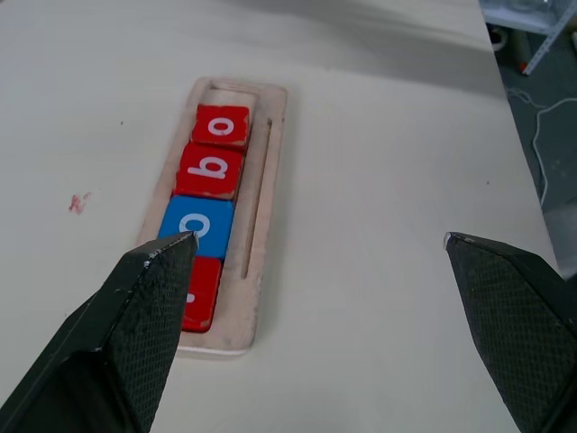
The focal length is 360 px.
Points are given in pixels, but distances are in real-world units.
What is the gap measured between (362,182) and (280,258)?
6.8 cm

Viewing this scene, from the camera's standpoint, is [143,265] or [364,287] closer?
[143,265]

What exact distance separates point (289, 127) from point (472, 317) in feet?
0.521

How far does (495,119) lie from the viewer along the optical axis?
246 millimetres

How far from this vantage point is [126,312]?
62mm

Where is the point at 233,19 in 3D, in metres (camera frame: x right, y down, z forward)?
(-0.042, -0.152, 0.270)

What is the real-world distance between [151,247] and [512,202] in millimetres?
206

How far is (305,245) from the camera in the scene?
0.176m

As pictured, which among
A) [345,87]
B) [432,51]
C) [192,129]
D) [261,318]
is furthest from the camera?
[432,51]

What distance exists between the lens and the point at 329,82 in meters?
0.245

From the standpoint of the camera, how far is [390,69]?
262 mm

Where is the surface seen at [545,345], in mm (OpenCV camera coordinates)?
(47, 23, 64)

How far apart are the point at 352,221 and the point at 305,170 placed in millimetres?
40

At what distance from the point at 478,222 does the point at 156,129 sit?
18.9 cm

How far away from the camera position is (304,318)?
0.156 m

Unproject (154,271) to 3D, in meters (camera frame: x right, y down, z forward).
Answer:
(-0.028, 0.011, 0.073)

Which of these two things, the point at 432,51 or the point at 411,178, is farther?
the point at 432,51

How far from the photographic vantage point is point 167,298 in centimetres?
7.9

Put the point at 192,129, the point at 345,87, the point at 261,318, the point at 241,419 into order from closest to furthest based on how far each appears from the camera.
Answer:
the point at 241,419
the point at 261,318
the point at 192,129
the point at 345,87

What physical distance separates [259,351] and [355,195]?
97 millimetres

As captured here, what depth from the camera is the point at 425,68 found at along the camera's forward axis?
0.268 m

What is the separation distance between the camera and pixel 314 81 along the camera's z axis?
0.243m

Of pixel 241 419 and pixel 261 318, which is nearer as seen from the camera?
pixel 241 419
